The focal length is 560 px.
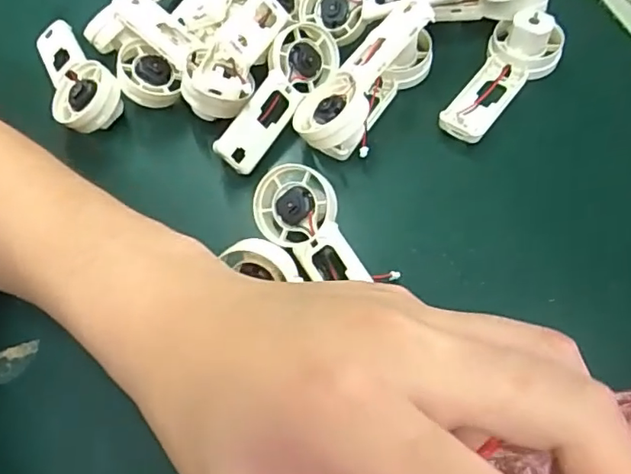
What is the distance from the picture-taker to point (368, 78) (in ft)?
0.956

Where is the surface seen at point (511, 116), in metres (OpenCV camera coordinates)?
(0.108, -0.066, 0.312)

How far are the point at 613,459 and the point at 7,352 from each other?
0.864 feet

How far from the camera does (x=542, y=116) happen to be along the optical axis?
1.016 ft

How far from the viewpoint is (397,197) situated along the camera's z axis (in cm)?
30.8

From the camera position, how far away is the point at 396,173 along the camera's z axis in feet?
1.027

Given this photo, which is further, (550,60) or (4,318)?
(550,60)

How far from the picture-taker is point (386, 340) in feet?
0.467

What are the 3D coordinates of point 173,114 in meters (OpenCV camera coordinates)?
(-0.084, -0.072, 0.331)

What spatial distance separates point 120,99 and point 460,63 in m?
0.208

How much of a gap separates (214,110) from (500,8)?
0.172 m

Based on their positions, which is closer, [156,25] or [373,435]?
[373,435]

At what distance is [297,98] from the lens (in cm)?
31.3

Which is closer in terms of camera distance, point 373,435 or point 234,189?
point 373,435

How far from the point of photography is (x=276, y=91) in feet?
1.009

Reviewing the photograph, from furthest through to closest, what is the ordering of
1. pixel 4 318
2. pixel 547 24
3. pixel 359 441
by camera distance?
pixel 547 24 > pixel 4 318 > pixel 359 441

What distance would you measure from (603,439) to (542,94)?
236mm

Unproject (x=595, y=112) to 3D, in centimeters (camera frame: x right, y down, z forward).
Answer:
(15.0, -6.7, 30.4)

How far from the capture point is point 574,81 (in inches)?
12.48

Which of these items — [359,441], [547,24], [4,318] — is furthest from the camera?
[547,24]

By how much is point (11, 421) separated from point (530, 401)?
23.7 centimetres

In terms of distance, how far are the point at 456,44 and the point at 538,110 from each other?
0.071 m

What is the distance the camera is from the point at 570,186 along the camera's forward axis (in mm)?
295
